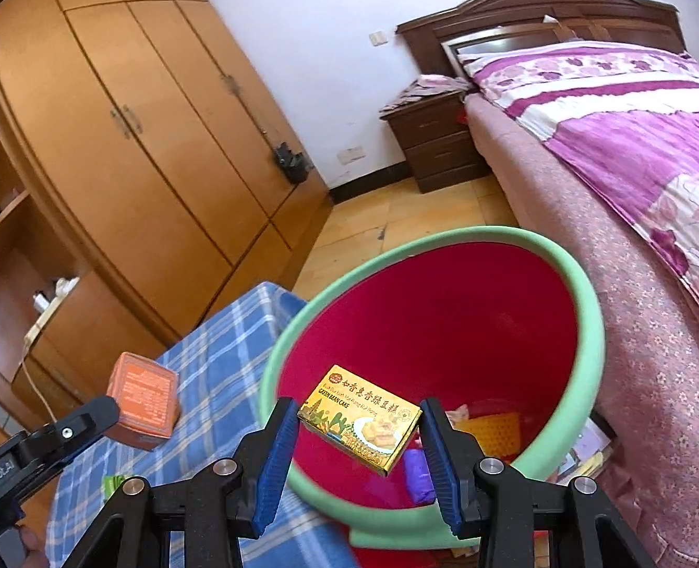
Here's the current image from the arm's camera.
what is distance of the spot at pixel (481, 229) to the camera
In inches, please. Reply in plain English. Depth: 9.8 in.
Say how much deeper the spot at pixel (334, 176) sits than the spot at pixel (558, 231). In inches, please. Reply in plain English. 67.7 in more distance.
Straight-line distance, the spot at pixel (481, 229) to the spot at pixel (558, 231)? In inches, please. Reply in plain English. Roughly 13.6 in.
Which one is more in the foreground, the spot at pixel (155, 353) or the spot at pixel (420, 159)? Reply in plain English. Pretty sure it's the spot at pixel (155, 353).
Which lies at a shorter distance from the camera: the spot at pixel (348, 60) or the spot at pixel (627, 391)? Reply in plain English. Looks like the spot at pixel (627, 391).
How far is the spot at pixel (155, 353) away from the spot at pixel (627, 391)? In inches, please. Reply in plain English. The distance is about 46.2 in.
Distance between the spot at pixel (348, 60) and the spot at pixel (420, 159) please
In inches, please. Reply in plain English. Roughly 31.5 in in a straight line.
